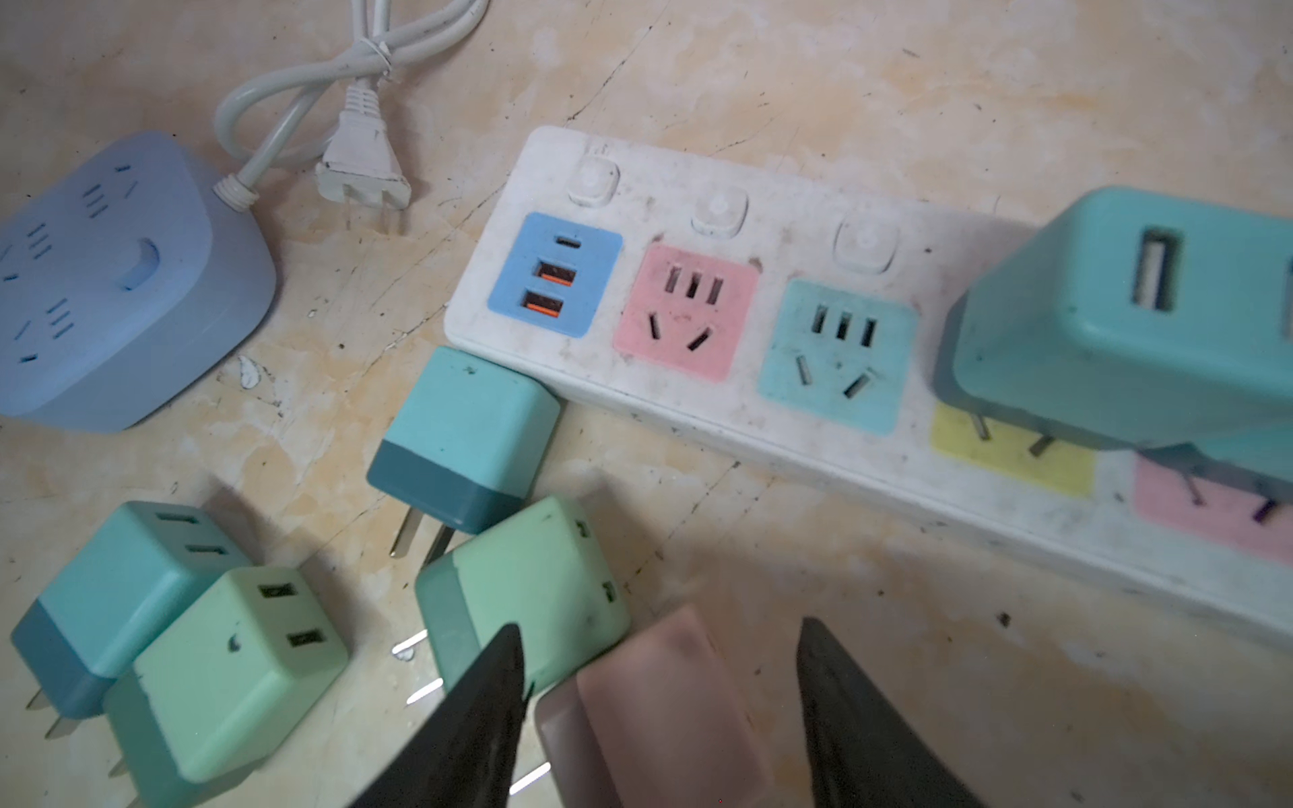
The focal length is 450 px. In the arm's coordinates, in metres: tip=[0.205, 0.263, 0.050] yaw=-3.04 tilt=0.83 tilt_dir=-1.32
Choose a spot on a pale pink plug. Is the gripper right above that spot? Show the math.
Pale pink plug: at (656, 719)
Where the gripper would land: (663, 645)
Offset right in the image ≈ -0.001 m
Offset up in the image ≈ -0.014 m
Image right, in the arm's axes = (cos(yaw), sin(yaw)) = (cos(-3.04), sin(-3.04)) = (-0.995, -0.101)
Image up, in the arm's axes = (-sin(yaw), cos(yaw)) = (0.101, -0.995)
Move = offset right × image right + offset up × image up = -0.001 × (-0.995, -0.101) + (-0.014) × (0.101, -0.995) = (0.000, 0.014) m
Target = tip + move = (0.205, 0.263) + (0.000, 0.014) = (0.205, 0.277) m
Distance to move = √(0.000² + 0.014²) = 0.014 m
Lined up (within 0.02 m)? 0.014 < 0.02, so yes
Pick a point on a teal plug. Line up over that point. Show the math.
Teal plug: at (469, 435)
Where the gripper would land: (663, 645)
Offset right in the image ≈ -0.057 m
Offset up in the image ≈ 0.050 m
Image right, in the arm's axes = (cos(yaw), sin(yaw)) = (cos(-3.04), sin(-3.04)) = (-0.995, -0.101)
Image up, in the arm's axes = (-sin(yaw), cos(yaw)) = (0.101, -0.995)
Move = offset right × image right + offset up × image up = -0.057 × (-0.995, -0.101) + 0.050 × (0.101, -0.995) = (0.062, -0.044) m
Target = tip + move = (0.205, 0.263) + (0.062, -0.044) = (0.267, 0.219) m
Distance to move = √(0.062² + (-0.044)²) = 0.076 m
Lined up before the move (within 0.02 m)? 0.076 ≥ 0.02, so no
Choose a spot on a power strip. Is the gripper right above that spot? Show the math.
Power strip: at (656, 202)
Where the gripper would land: (663, 645)
Offset right in the image ≈ -0.001 m
Offset up in the image ≈ 0.116 m
Image right, in the arm's axes = (cos(yaw), sin(yaw)) = (cos(-3.04), sin(-3.04)) = (-0.995, -0.101)
Image up, in the arm's axes = (-sin(yaw), cos(yaw)) = (0.101, -0.995)
Move = offset right × image right + offset up × image up = -0.001 × (-0.995, -0.101) + 0.116 × (0.101, -0.995) = (0.013, -0.115) m
Target = tip + move = (0.205, 0.263) + (0.013, -0.115) = (0.218, 0.148) m
Distance to move = √(0.013² + (-0.115)²) = 0.116 m
Lined up (within 0.02 m)? 0.116 ≥ 0.02, so no
